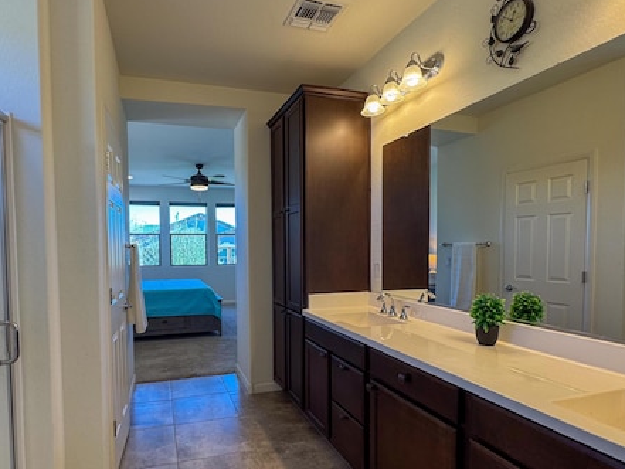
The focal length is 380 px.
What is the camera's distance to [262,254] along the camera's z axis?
136 inches

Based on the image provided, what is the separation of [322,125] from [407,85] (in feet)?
2.09

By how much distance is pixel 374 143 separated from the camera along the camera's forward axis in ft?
9.59

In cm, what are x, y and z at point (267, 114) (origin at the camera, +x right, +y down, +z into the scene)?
(-43, -106, 349)

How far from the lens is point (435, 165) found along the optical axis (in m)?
2.43

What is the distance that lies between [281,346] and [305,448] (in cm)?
93

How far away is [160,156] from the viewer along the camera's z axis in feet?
18.5

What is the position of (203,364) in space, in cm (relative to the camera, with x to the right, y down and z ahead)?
(-125, 149, 409)

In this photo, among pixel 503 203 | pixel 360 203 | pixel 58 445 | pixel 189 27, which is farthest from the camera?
pixel 360 203

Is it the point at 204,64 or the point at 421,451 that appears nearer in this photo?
the point at 421,451

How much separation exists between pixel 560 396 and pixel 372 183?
195 cm

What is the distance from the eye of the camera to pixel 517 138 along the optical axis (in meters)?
1.89

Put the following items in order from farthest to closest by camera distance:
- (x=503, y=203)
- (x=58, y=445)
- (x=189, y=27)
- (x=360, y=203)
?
(x=360, y=203) → (x=189, y=27) → (x=503, y=203) → (x=58, y=445)

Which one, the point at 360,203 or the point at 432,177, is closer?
the point at 432,177

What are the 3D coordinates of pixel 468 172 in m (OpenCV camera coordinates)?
(0.82, -0.32, 2.19)

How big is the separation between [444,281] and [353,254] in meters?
0.73

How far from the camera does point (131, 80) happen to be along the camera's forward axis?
302 cm

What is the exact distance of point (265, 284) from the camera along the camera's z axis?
3.45m

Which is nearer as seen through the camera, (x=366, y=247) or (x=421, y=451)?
(x=421, y=451)

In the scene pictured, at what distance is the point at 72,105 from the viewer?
1.67 m

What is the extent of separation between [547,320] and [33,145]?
2300 mm

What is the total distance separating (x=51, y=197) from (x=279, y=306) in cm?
202

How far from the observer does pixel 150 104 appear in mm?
3138
